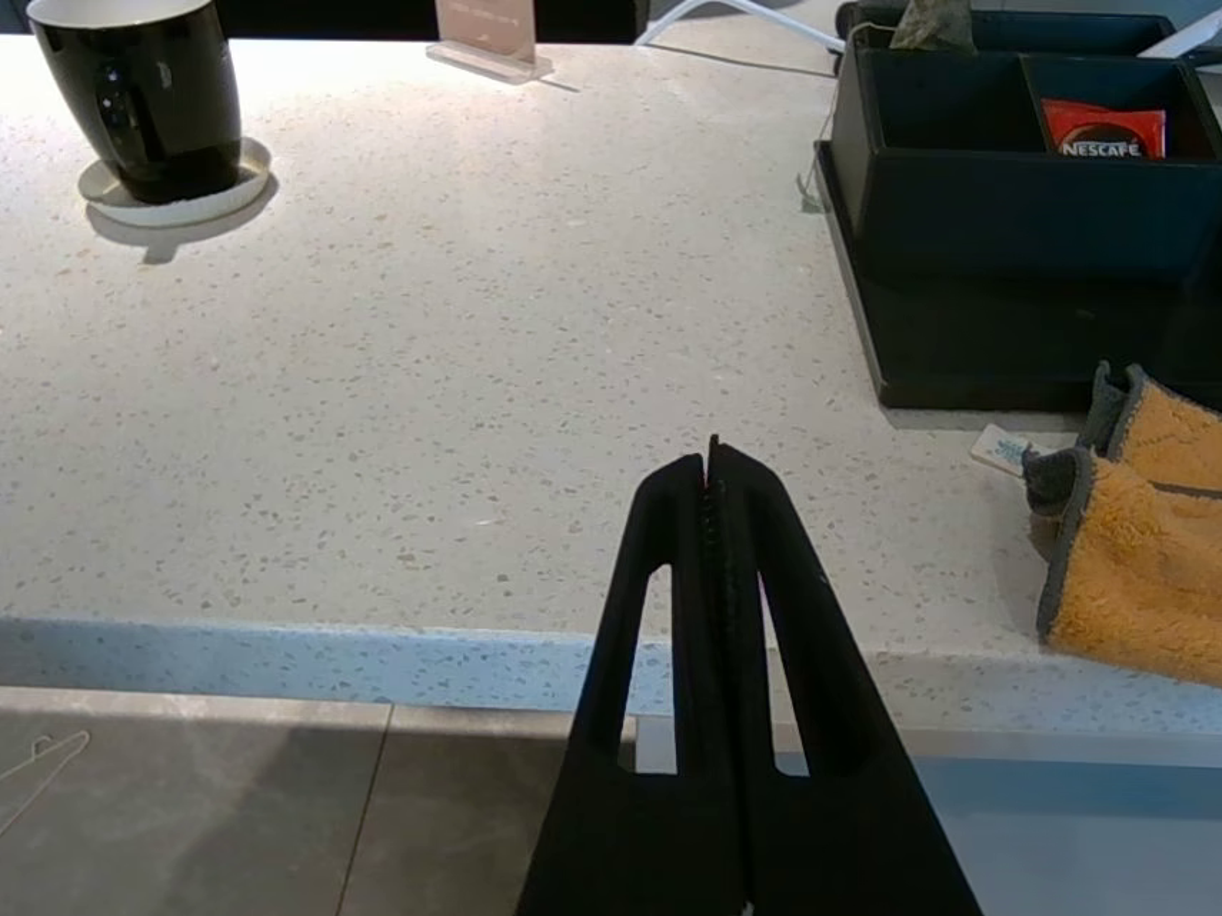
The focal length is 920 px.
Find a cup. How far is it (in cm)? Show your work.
Position in the image: (136, 52)
Endpoints: (70, 106), (233, 79)
Size in pixels = √((233 − 70)² + (106 − 79)²) = 165 px
Real size ≈ 8.2 cm
Distance from the camera = focal length × real size ÷ size in pixels = 920 × 8.2 ÷ 165 = 45.7 cm
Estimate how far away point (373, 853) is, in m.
1.125
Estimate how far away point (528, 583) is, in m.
0.308
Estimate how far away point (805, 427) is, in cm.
36.9
